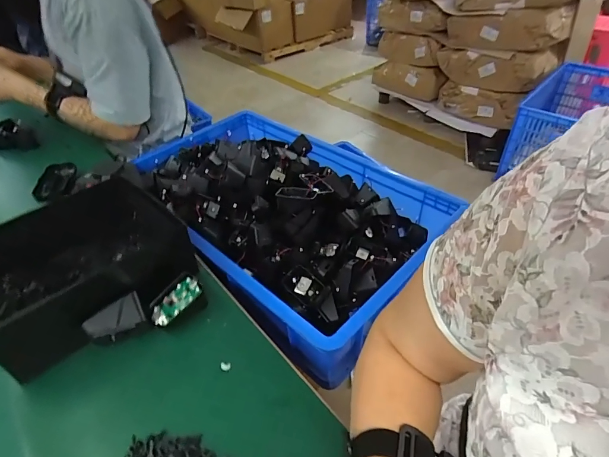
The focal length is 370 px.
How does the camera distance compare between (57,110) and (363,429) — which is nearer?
(363,429)

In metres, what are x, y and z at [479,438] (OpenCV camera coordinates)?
(0.109, 0.131, 0.229)

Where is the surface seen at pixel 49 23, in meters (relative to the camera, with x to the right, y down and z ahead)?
(-0.489, -0.393, 0.706)

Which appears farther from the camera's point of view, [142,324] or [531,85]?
[531,85]

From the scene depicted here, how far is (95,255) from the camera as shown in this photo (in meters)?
0.533

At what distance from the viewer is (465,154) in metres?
1.833

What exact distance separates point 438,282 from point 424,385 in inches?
3.94

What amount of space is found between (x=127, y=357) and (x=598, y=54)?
210.8 centimetres

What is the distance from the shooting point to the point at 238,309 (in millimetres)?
472

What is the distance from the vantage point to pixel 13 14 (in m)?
1.043

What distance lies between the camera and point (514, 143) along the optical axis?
1466 millimetres

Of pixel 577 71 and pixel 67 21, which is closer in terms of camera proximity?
pixel 67 21

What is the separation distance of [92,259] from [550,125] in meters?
1.580

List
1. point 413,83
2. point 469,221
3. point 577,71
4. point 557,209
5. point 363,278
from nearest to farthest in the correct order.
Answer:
point 557,209
point 469,221
point 363,278
point 577,71
point 413,83

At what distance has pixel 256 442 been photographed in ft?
1.144

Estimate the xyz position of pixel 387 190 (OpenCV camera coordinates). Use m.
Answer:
(0.168, -0.077, 0.749)

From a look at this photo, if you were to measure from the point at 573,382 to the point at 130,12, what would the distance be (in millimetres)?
869

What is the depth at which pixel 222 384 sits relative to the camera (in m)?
0.392

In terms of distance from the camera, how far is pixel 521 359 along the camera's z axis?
184 mm

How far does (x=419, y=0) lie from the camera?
5.797 feet

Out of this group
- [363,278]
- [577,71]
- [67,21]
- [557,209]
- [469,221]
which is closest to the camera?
[557,209]

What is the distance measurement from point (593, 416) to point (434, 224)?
554 mm

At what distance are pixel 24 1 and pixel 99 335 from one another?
42.56 inches
